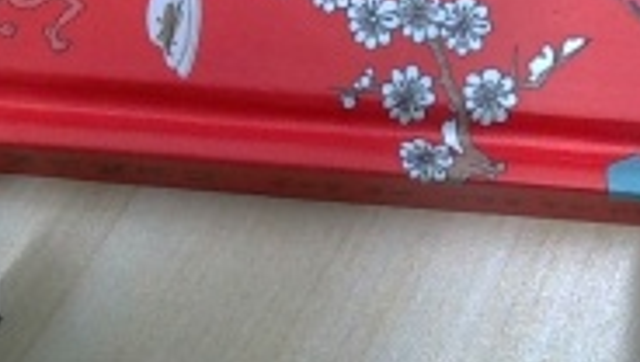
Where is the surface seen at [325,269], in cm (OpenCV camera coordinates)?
(0.1, 1.1, 10.0)

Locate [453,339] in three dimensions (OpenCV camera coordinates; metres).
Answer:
(0.017, 0.020, 0.097)

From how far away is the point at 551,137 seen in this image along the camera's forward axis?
8.9 centimetres

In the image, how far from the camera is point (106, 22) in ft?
0.286

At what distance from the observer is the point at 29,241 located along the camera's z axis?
0.327ft

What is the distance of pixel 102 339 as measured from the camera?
96mm

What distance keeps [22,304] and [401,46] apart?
0.058 metres

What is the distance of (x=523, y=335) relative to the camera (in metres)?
0.098

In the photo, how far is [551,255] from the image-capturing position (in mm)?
102

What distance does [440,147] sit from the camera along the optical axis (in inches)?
3.45

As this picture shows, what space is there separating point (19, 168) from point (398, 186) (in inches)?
1.87

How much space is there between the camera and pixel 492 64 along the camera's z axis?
88 millimetres

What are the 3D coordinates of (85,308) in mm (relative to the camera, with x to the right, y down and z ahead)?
(-30, 16, 97)

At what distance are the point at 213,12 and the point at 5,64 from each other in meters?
0.025

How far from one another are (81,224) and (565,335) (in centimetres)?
6.4

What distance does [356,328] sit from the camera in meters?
0.097

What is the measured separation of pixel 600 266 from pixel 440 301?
22mm
